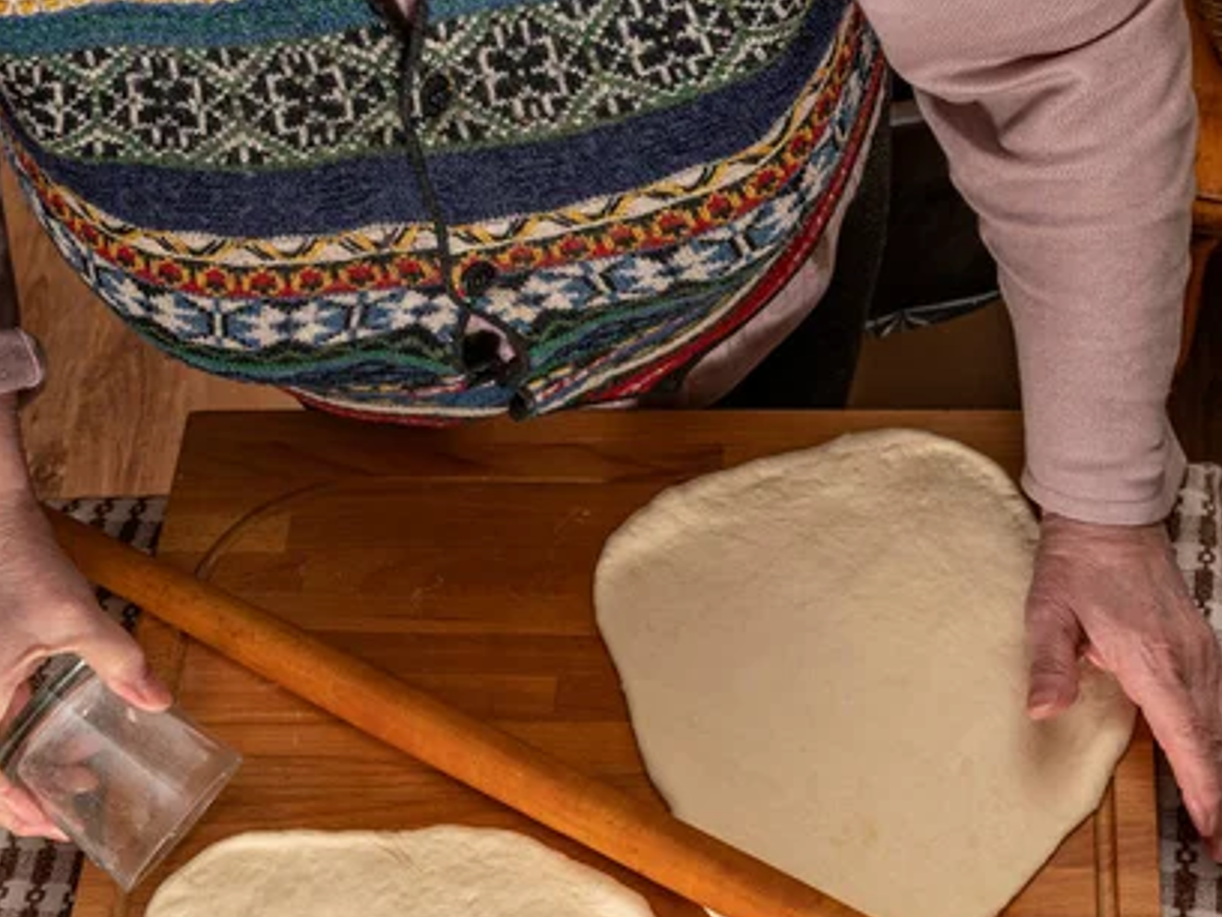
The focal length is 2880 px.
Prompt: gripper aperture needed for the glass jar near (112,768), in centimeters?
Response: 6.4 centimeters

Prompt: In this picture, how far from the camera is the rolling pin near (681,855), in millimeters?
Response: 1176 millimeters

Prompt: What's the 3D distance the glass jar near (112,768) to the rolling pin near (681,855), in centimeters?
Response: 25.2 centimeters

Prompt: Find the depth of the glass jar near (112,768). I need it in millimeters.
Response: 1242 millimeters

